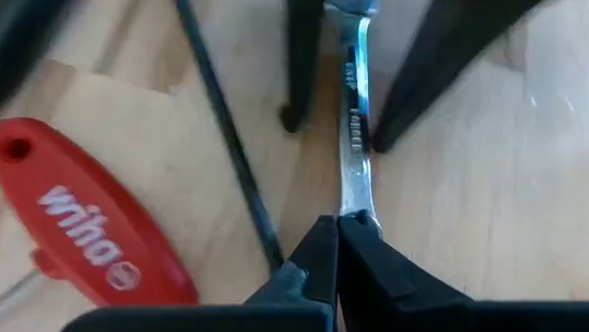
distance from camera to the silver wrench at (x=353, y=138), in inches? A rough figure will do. The silver wrench at (x=353, y=138) sits about 5 inches away.
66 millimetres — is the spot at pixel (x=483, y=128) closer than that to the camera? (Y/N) N
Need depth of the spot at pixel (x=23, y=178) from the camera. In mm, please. The camera is 92 millimetres from the spot at pixel (x=23, y=178).
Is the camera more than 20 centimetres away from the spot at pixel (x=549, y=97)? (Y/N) N
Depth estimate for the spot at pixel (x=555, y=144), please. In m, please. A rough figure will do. Its depth is about 0.13 metres.
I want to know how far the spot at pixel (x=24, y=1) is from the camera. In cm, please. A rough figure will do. Around 11 centimetres.
